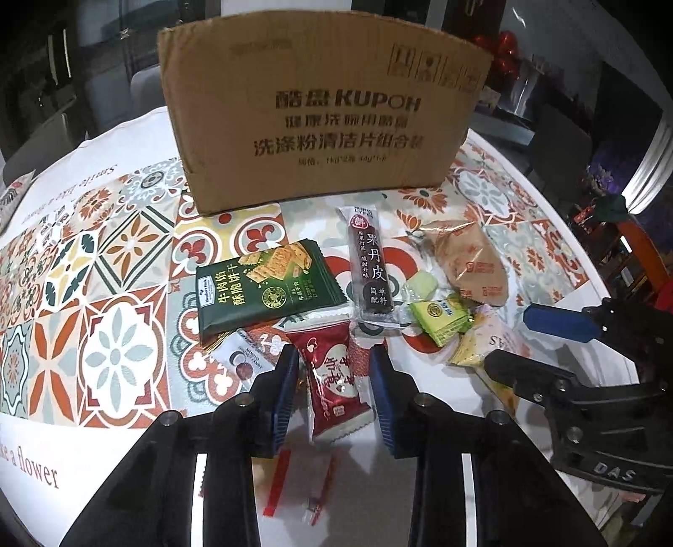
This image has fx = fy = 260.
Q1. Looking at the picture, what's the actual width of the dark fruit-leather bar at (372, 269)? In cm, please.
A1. Approx. 2.1 cm

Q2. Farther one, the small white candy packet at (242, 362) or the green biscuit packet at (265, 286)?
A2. The green biscuit packet

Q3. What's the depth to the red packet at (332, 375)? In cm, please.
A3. Approx. 11.6 cm

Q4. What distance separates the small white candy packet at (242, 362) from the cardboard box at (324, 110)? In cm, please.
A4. Approx. 15.9 cm

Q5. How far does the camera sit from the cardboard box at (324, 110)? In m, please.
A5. Approx. 0.139 m

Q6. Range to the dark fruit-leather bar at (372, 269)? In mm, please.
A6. Approx. 154 mm

